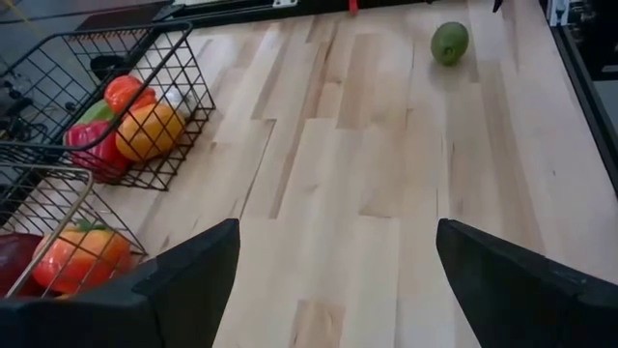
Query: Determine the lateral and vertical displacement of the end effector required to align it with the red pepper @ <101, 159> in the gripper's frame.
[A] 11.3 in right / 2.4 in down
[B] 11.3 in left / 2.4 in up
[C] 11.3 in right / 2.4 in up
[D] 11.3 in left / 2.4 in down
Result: D
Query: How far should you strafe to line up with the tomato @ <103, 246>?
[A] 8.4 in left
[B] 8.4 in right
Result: A
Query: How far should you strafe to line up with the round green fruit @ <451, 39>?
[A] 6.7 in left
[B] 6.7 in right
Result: B
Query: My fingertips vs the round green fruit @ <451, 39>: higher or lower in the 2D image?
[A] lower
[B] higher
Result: A
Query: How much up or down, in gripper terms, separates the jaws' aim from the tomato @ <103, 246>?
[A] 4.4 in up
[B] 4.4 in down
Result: B
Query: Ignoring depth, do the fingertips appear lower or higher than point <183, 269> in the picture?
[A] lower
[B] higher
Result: B
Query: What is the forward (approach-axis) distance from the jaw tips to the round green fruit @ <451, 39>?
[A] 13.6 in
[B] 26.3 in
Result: A
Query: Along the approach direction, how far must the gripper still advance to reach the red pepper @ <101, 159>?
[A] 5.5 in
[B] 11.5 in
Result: B
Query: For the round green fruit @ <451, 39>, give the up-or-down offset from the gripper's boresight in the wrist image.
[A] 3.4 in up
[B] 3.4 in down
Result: A
